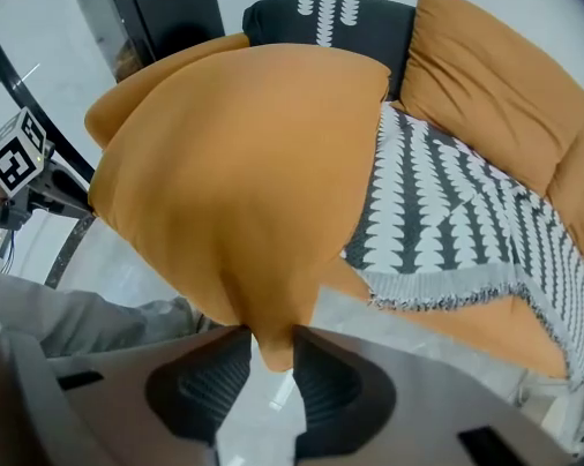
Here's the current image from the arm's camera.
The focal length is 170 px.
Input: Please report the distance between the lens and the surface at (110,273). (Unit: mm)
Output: 667 mm
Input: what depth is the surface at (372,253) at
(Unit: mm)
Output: 197 mm
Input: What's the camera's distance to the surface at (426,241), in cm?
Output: 19.4 cm
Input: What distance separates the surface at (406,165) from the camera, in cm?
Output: 24.1 cm
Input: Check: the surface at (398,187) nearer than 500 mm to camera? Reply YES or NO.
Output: YES
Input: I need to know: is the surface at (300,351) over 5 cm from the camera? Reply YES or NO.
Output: YES
